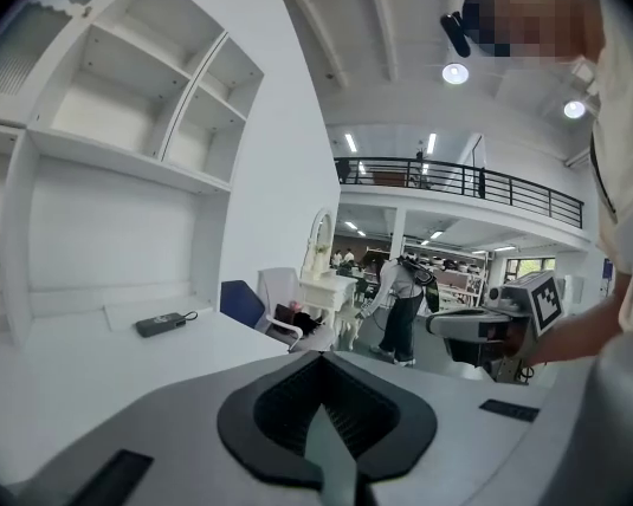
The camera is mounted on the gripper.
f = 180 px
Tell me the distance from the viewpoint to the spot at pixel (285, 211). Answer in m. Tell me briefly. Around 1.50 m.
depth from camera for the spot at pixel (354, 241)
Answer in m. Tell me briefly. Its depth is about 6.16 m.
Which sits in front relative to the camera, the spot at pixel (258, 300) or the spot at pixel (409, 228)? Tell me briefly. It's the spot at pixel (258, 300).
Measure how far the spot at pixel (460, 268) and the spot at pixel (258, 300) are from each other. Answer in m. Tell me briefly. My estimate is 4.23 m.
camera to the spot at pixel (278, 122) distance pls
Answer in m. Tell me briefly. The camera is 1.19 m from the spot at pixel (278, 122).
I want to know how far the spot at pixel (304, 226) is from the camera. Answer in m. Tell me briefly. 1.85 m, roughly.
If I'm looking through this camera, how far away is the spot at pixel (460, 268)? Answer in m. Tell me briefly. It's roughly 3.32 m from the lens.
